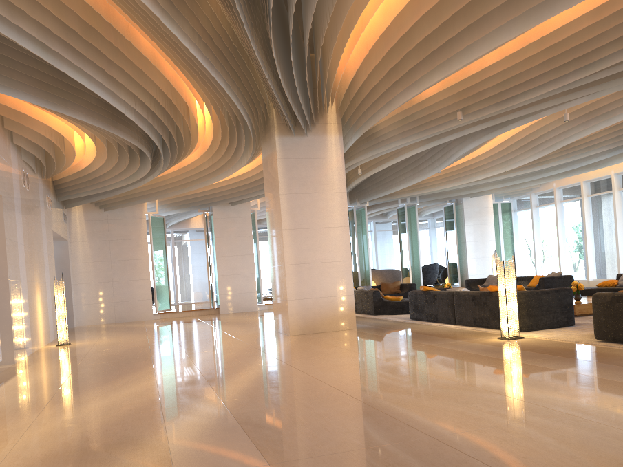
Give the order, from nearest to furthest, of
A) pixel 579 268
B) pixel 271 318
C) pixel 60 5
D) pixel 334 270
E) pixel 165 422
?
pixel 165 422 → pixel 60 5 → pixel 334 270 → pixel 271 318 → pixel 579 268

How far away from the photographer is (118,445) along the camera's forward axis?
3978mm

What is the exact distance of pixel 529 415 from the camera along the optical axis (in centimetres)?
388

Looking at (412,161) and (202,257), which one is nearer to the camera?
(412,161)

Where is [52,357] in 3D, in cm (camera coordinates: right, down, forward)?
(-419, 202, 995)

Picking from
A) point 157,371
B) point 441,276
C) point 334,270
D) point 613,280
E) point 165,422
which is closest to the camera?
point 165,422

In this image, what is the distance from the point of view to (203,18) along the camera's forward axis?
22.1ft

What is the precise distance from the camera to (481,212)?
2278cm

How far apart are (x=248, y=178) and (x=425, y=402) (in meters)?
13.4

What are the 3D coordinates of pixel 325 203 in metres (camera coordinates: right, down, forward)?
(0.25, -0.53, 11.05)

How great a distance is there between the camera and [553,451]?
3107 millimetres

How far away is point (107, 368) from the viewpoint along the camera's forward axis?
8.00 m

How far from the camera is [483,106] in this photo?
10.1 metres

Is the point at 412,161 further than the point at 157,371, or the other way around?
the point at 412,161

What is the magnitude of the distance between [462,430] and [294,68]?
5704mm

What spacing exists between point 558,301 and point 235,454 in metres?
6.44

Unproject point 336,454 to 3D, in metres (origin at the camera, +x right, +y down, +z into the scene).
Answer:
(0.14, 1.25, 3.38)

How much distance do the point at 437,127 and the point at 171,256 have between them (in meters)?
18.2

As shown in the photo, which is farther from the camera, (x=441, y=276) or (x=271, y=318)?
(x=441, y=276)

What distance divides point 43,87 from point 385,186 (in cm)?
1265

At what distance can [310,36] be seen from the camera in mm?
10447

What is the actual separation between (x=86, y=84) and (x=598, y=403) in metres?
6.61

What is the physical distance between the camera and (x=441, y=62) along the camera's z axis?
780 cm
